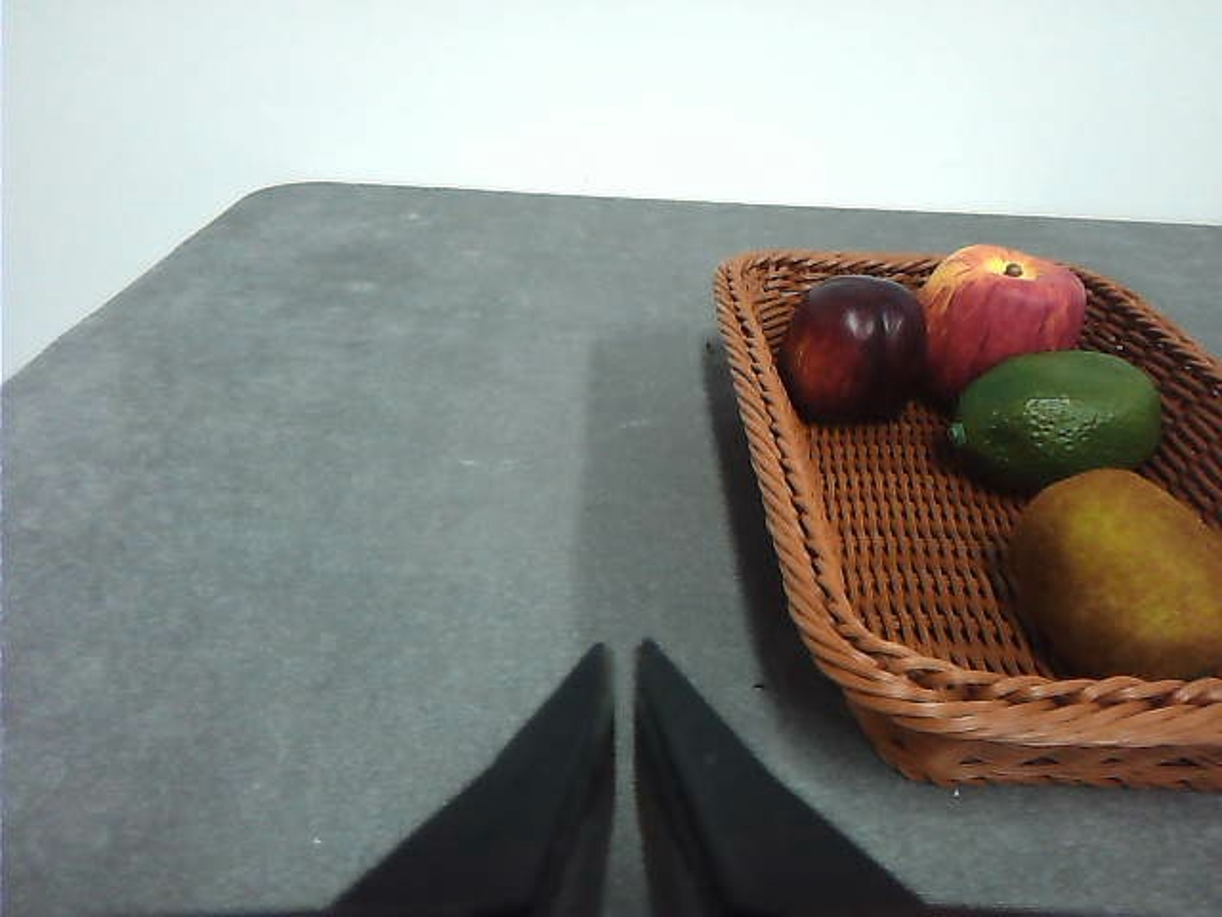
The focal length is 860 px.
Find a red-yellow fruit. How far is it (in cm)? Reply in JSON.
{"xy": [1003, 312], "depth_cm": 36.0}
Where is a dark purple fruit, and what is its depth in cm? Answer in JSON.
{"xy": [850, 344], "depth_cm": 36.3}
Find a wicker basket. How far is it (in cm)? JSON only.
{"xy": [820, 553], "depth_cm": 23.1}
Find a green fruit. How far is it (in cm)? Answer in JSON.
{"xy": [1056, 413], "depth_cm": 32.3}
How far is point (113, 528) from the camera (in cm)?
31.9
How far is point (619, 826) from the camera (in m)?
0.23
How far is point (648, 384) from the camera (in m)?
0.43
